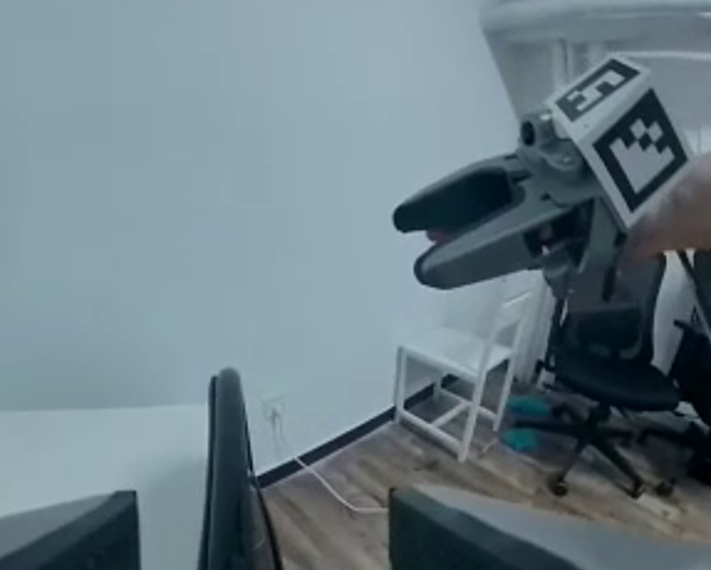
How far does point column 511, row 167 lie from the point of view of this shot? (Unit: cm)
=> 27.8 cm
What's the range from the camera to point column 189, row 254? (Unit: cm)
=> 95.9 cm
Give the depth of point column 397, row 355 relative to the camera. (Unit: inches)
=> 71.2 in
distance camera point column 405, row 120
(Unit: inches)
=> 59.9 in
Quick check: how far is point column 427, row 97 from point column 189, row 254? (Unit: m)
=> 1.265 m
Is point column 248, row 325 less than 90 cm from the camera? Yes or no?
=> No
